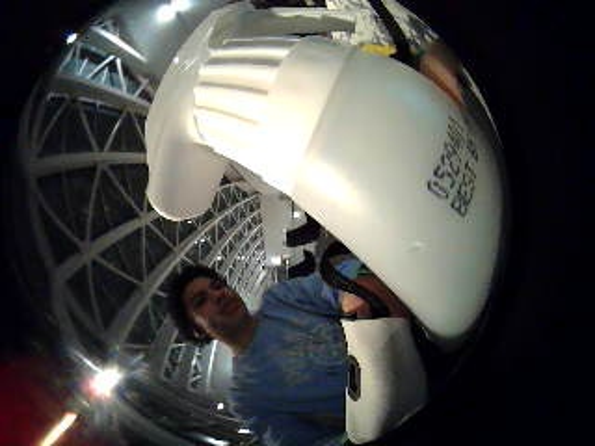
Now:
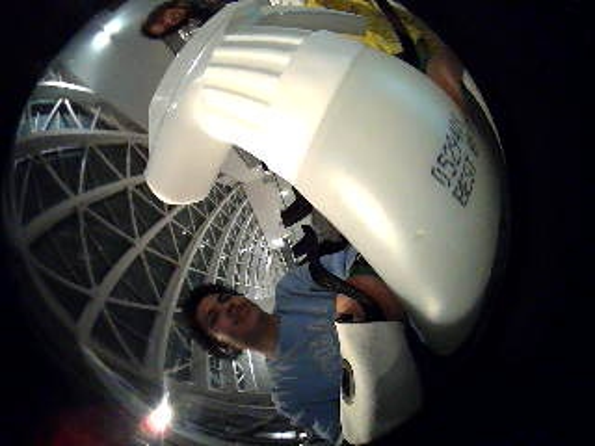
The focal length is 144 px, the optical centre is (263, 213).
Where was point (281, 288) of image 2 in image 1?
[270, 295]
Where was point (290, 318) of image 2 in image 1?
[270, 324]
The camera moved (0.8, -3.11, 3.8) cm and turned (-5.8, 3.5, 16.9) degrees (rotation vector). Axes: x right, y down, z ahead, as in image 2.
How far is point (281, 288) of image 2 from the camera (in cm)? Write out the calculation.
In image 1: (270, 295)
Lens distortion: too large to triangulate
Depth ≈ 45.3 cm
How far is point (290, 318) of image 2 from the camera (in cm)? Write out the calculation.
In image 1: (270, 324)
Lens distortion: too large to triangulate
Depth ≈ 36.8 cm
